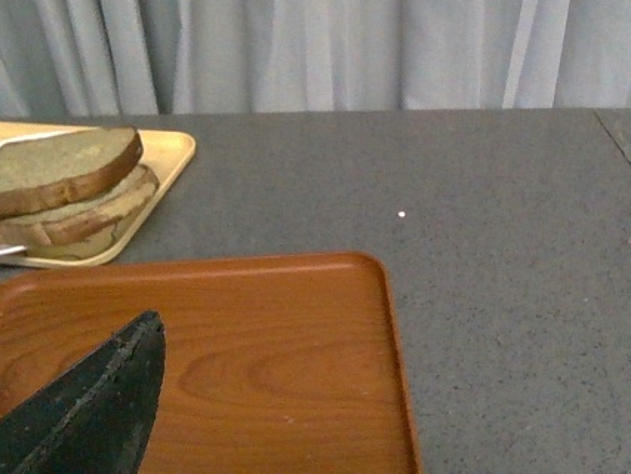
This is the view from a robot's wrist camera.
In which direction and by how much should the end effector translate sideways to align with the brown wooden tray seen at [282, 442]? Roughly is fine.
Left: 2 in.
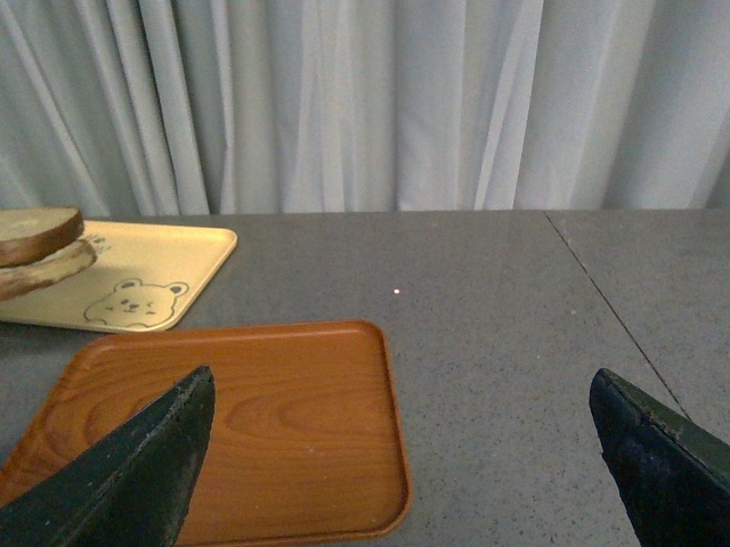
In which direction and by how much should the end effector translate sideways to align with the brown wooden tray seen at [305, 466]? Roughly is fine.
Left: 2 in.
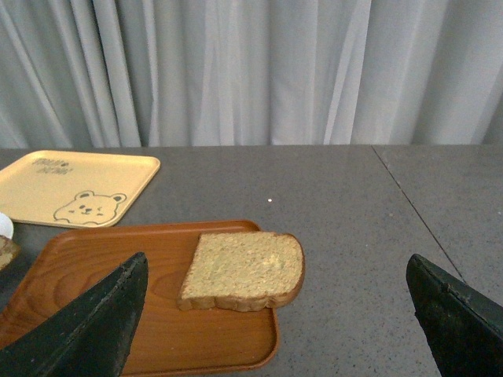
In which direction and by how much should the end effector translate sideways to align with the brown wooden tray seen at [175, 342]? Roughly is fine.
Left: 3 in.
